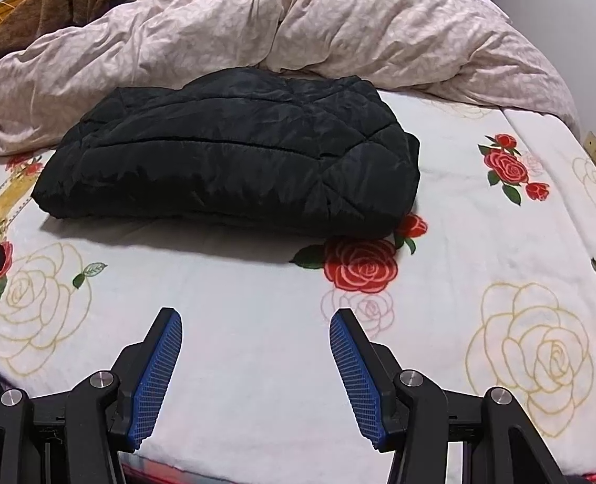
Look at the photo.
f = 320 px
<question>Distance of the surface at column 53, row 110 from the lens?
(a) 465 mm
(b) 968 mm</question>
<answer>(a)</answer>
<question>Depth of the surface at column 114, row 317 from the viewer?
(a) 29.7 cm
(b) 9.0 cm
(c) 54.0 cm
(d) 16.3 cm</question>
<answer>(a)</answer>
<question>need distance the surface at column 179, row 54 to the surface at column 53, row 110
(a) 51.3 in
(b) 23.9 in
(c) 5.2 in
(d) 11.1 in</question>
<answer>(d)</answer>
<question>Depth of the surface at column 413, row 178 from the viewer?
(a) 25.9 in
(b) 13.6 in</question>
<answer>(b)</answer>
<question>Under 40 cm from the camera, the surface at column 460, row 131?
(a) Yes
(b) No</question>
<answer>(b)</answer>
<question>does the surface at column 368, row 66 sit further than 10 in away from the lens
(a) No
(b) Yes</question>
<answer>(b)</answer>
